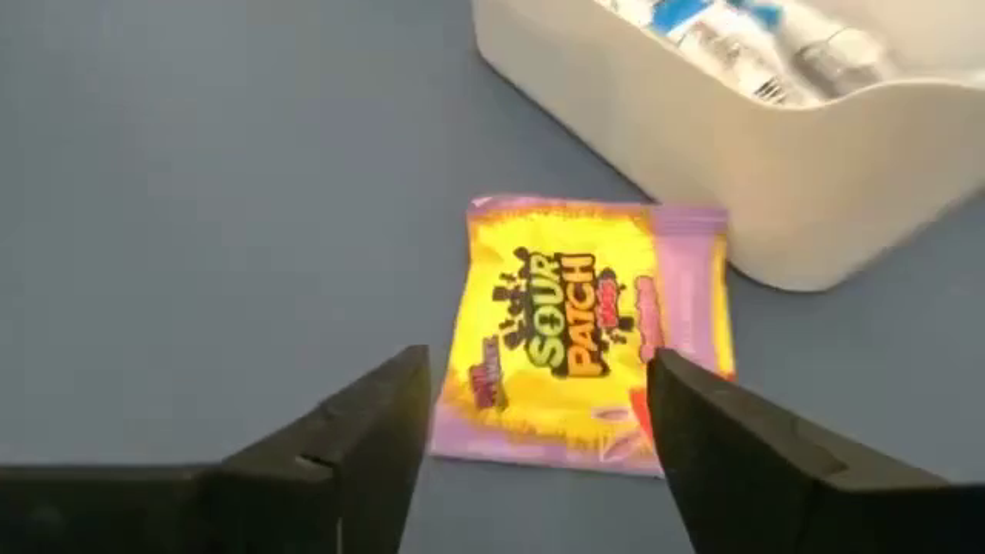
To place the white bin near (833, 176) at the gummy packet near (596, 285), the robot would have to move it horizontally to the left in the image.
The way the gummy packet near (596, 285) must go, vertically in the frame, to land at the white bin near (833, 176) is up.
